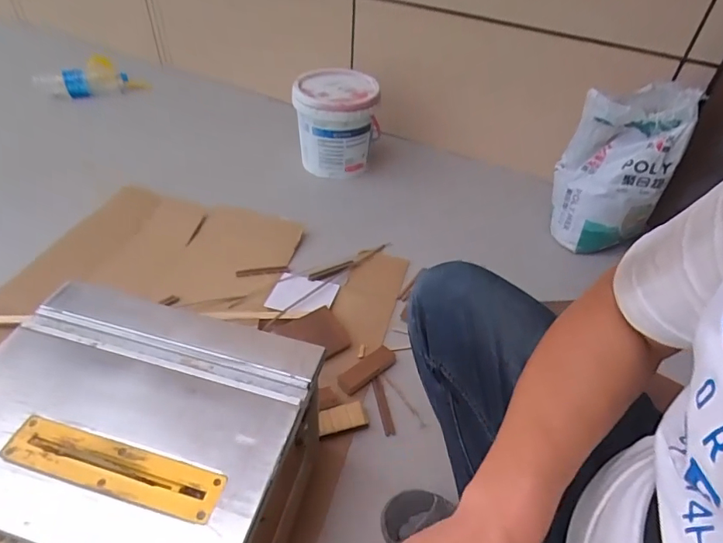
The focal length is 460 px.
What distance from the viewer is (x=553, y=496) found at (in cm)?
34.7

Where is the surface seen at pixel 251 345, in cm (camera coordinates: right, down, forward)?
(-14.6, 9.8, 61.4)

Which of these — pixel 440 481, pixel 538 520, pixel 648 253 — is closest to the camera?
pixel 538 520

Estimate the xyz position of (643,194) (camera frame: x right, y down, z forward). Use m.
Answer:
(0.692, -0.190, 1.136)

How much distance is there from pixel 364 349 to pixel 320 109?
0.710 meters

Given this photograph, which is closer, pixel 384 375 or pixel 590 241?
pixel 384 375

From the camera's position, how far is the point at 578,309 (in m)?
0.433

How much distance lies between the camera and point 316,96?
1302 millimetres

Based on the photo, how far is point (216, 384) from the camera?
1.890 feet

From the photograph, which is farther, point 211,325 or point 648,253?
point 211,325

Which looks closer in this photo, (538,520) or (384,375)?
(538,520)

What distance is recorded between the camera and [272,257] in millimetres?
1265

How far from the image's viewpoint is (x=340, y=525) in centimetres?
74.2

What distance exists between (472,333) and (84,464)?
0.452 meters

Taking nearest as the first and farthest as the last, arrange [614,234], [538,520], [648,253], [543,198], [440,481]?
[538,520] → [648,253] → [440,481] → [614,234] → [543,198]

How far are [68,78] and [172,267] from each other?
1.107m

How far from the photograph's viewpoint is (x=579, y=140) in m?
1.241

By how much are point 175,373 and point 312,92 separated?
97.2cm

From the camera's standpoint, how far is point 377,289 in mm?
1112

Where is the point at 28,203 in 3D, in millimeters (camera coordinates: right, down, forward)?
(-999, -203, 1386)

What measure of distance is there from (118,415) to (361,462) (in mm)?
429

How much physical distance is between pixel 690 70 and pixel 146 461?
141.7cm

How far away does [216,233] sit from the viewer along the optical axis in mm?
1200
